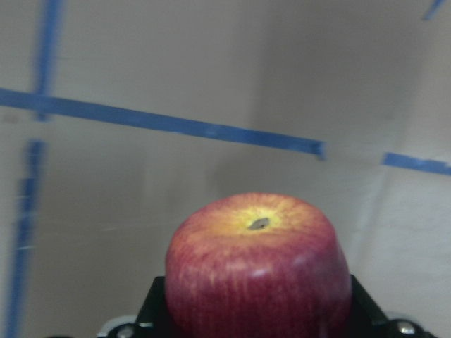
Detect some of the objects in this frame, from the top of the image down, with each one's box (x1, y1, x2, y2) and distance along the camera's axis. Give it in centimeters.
- blue tape strip: [35, 0, 63, 121]; 18.3 cm
- blue tape strip: [0, 89, 325, 159]; 19.5 cm
- blue tape strip: [4, 140, 44, 338]; 19.6 cm
- blue tape strip: [383, 153, 451, 175]; 24.7 cm

